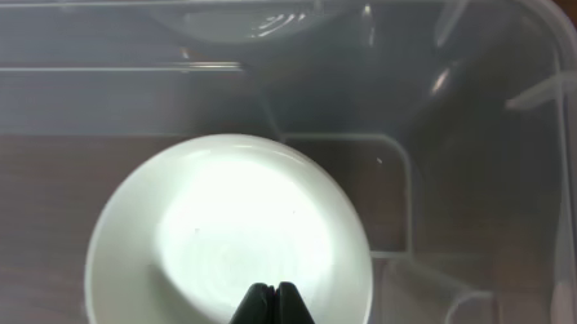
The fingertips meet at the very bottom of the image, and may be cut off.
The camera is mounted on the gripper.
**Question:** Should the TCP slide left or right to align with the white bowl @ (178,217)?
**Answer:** Left.

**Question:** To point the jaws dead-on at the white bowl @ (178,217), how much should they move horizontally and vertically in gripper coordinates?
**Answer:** 4.4 cm left and 3.5 cm down.

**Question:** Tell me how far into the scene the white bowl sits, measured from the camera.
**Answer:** 20.1 cm.

